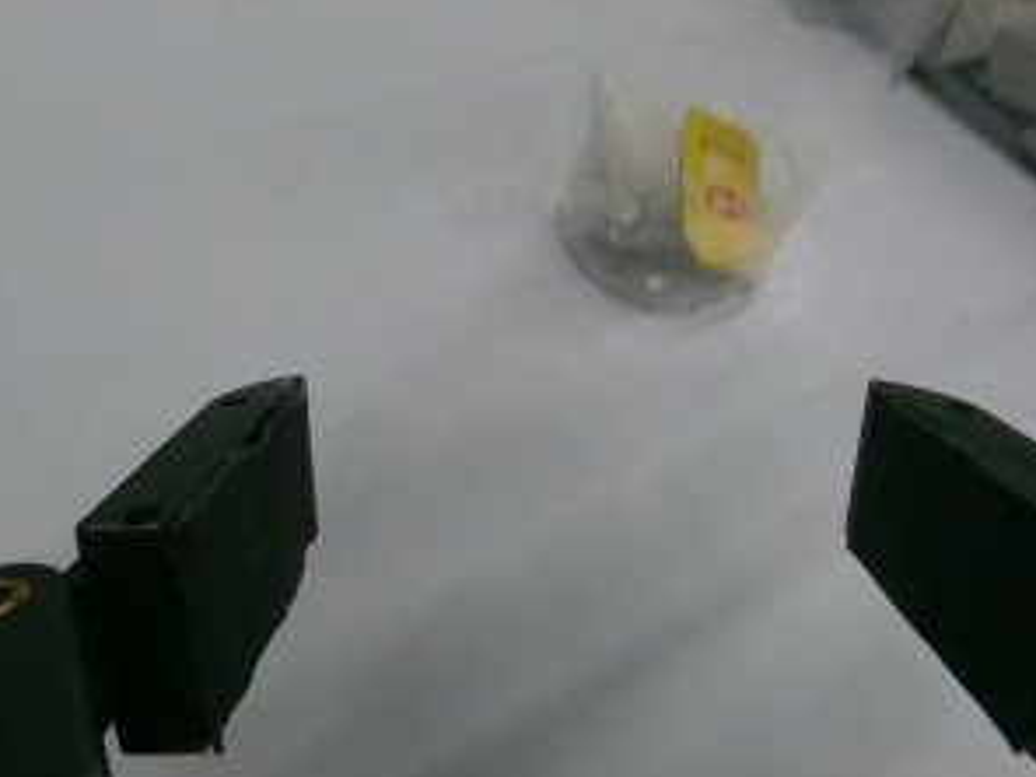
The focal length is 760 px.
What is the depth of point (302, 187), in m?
0.18
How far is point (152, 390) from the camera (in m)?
0.14
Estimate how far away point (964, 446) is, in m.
0.08
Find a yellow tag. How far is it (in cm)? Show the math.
Position in the image: (722, 148)
Endpoints: (726, 120), (726, 267)
Size in the image = 267 - 120 = 147 px
Real size ≈ 3.2 cm
Distance from the camera = focal length × real size / size in the image = 760 × 3.2 / 147 = 16.5 cm
